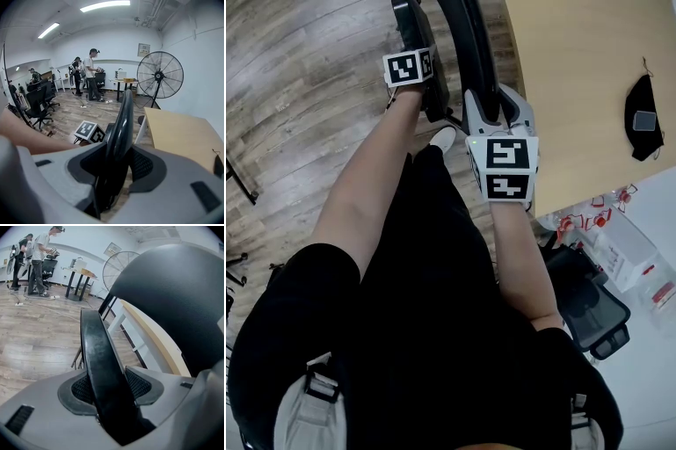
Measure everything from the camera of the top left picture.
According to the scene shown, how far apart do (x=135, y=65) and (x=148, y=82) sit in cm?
208.4

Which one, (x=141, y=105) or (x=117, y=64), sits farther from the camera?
(x=117, y=64)

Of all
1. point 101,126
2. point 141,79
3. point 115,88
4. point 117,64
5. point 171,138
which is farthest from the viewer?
point 115,88

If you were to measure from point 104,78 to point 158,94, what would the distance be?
8.974 ft

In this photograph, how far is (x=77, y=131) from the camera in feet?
0.698

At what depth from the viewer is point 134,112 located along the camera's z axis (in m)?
1.843

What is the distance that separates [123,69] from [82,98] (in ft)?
7.189

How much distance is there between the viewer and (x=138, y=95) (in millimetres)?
3039

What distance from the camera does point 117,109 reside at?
6.470 feet

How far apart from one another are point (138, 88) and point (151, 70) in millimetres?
2117

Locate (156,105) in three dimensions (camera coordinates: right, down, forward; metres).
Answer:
(1.702, -0.245, 2.183)

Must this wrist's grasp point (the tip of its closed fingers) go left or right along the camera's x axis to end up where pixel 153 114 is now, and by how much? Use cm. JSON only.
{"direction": "right", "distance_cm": 34.7}

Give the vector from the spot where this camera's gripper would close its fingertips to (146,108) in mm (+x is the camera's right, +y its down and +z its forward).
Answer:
(329, -85, 472)

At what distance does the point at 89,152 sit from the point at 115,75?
2362mm

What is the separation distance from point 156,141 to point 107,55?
3406mm

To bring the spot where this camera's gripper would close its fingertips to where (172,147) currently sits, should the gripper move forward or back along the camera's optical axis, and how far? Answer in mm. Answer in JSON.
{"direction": "forward", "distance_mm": 146}

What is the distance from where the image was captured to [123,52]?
7.189 ft

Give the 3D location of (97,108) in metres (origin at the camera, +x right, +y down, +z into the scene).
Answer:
(-0.450, -0.114, 2.010)

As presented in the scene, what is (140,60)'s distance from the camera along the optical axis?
2215 mm

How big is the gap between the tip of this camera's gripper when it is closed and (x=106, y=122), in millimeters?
1418

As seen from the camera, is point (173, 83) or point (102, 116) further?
point (102, 116)

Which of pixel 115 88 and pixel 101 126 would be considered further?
pixel 115 88

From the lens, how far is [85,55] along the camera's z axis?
2504mm

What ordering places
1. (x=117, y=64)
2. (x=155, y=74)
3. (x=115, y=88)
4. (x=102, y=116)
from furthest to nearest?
(x=115, y=88) > (x=117, y=64) > (x=102, y=116) > (x=155, y=74)

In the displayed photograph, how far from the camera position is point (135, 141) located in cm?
85.5

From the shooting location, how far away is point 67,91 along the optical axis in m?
3.448

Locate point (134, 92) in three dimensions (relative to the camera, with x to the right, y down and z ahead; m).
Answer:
(0.986, -0.883, 2.800)
